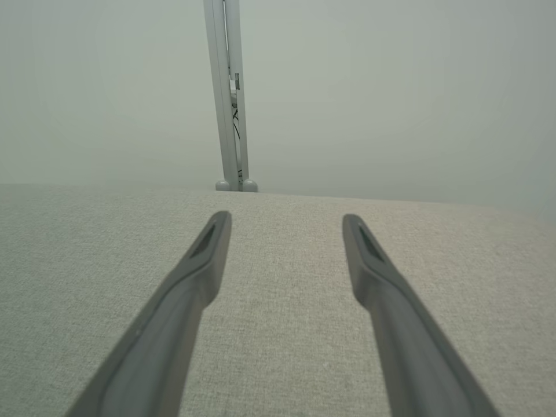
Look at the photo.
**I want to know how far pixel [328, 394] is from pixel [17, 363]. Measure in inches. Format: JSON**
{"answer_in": 8.7}

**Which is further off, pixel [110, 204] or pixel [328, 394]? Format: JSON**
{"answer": "pixel [110, 204]"}

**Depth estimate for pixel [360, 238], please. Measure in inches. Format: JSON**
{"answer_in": 3.6}

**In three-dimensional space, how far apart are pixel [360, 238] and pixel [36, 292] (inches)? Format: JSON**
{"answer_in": 12.0}

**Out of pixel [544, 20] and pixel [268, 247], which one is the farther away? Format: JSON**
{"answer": "pixel [544, 20]"}

